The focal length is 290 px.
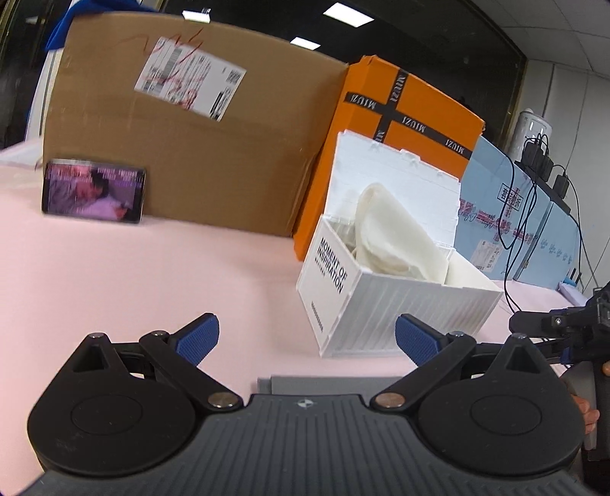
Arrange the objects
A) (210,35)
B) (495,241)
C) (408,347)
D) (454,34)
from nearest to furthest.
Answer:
(408,347) < (210,35) < (495,241) < (454,34)

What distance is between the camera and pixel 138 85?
0.905 feet

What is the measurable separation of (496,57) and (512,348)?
362.7 centimetres

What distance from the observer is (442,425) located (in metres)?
0.05

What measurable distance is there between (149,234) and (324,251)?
230mm

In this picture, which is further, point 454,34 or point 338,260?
point 454,34

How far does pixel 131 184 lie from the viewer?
32.6 centimetres

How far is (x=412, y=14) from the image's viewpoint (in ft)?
6.83

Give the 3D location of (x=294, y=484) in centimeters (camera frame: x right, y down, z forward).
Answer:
(-0.2, 4.0, 3.7)

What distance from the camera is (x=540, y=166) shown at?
0.54 meters

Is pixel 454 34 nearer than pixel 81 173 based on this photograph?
No

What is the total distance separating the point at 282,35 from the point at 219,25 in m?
3.19

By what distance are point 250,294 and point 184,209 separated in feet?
0.59

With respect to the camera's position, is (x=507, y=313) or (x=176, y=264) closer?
(x=176, y=264)

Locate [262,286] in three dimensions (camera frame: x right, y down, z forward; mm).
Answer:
(-49, 42, 323)

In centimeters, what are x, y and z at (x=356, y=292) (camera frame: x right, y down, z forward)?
(3.9, 3.4, 22.0)

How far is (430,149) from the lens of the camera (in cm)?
34.8

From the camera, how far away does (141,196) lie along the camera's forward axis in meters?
0.34

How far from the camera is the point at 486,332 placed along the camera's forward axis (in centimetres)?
37.9

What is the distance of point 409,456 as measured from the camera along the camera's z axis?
0.136 feet

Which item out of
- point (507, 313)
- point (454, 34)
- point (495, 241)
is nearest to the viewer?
point (507, 313)

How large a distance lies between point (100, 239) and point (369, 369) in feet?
1.12

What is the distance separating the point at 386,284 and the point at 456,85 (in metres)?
3.73
